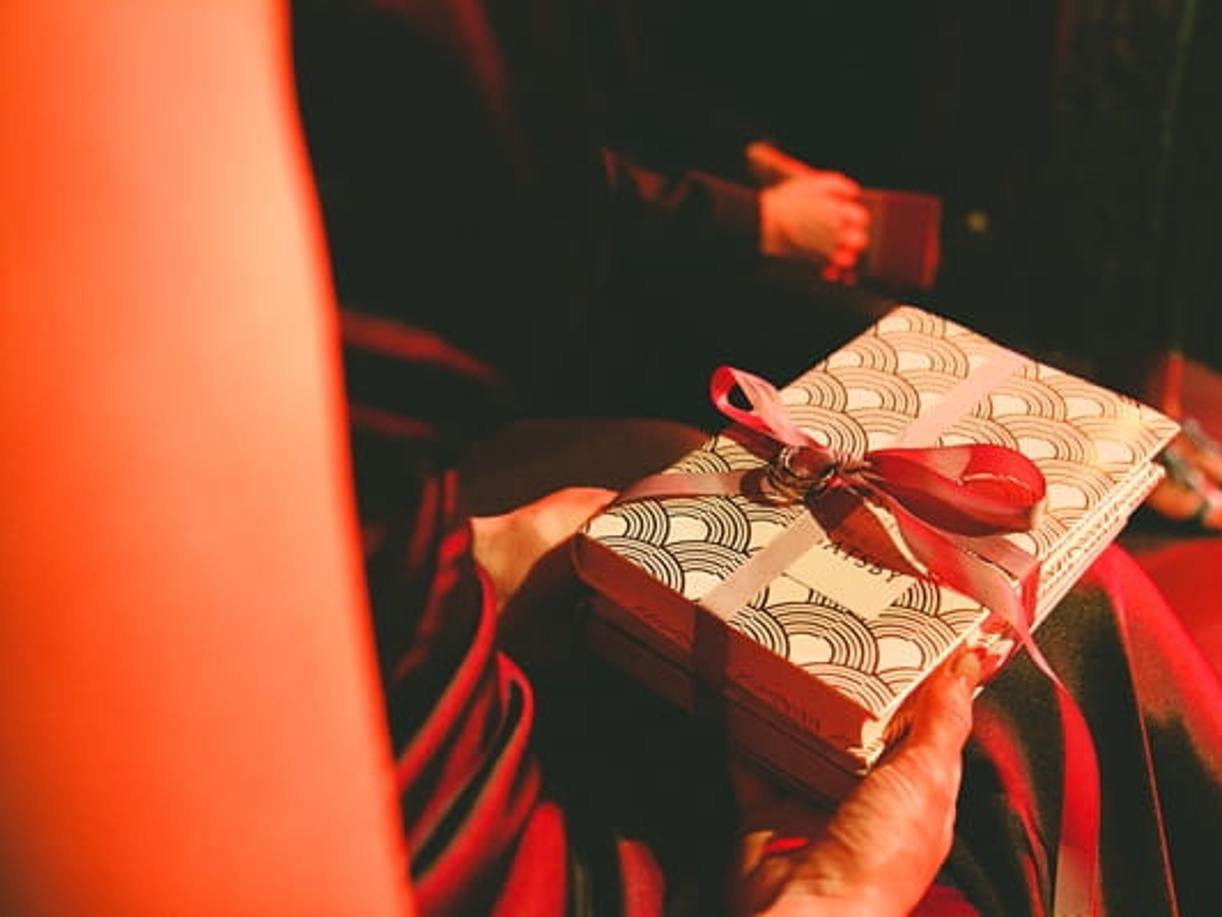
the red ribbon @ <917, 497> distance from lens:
0.70 metres
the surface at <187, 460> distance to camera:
0.44 metres
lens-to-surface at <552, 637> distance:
0.78 metres
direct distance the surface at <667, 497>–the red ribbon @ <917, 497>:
0.10 metres
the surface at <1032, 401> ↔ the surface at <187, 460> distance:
0.42 metres
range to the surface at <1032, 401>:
0.77 metres
